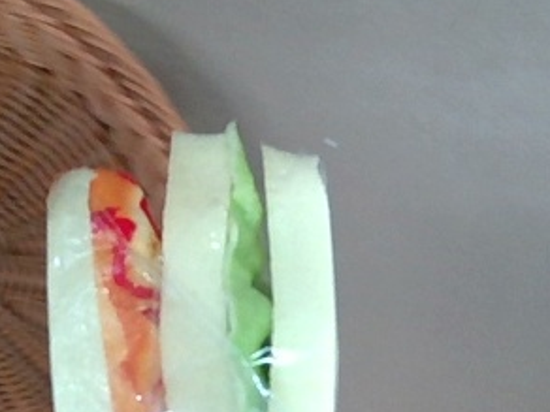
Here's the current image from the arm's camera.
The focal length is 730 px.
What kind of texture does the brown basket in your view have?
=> It has a woven texture of thin interlaced strands.
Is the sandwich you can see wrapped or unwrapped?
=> Wrapped
I need to know if the spot at 42,10 is closer than 20 cm to the camera. Yes or no?
=> no
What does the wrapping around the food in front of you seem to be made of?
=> It seems to be made of thin, clear plastic.
